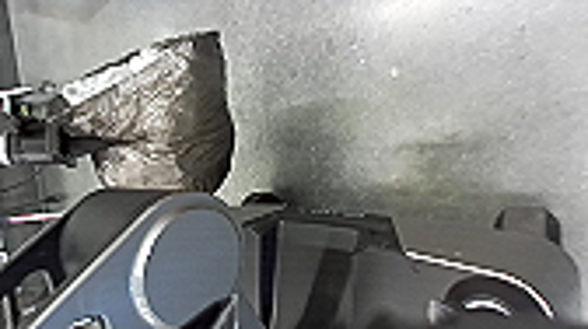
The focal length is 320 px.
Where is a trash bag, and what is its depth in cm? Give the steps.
Pixel: (148, 103)
Endpoints: (77, 131), (225, 109)
Size in the image = √((225 - 77)² + (131 - 109)²) = 150 px
Real size ≈ 25.4 cm
Depth = focal length · real size / size in the image = 320 · 25.4 / 150 = 54.2 cm
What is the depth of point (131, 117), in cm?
52.4
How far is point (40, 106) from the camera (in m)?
0.515
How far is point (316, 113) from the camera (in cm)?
77.1
